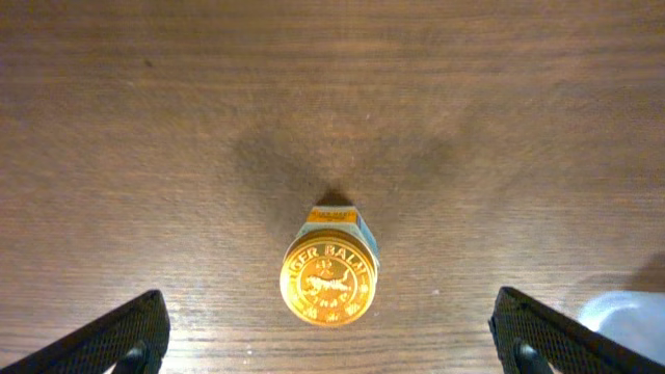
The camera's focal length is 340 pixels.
What is the depth value of the spot at [318, 75]?
Answer:
17.6 centimetres
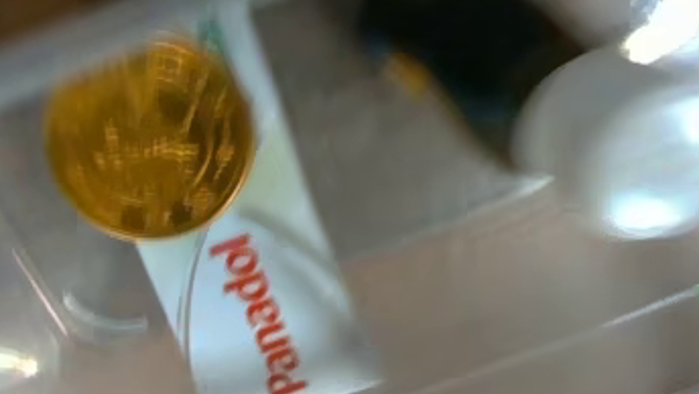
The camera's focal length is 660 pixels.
What is the depth value of the spot at [602, 350]?
Answer:
29.2 centimetres
